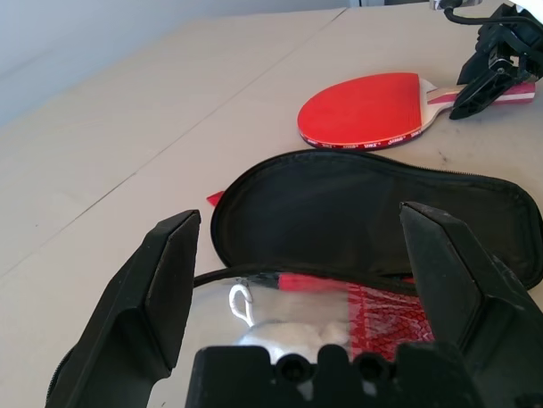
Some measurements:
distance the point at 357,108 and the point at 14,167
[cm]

53.7

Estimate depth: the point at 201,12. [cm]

103.6

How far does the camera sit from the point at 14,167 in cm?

56.5

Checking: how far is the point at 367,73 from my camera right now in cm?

50.0

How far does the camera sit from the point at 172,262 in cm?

9.7

